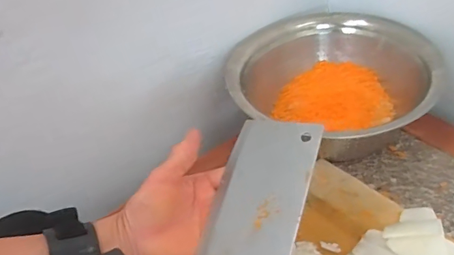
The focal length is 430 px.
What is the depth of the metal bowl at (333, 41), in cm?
64.2
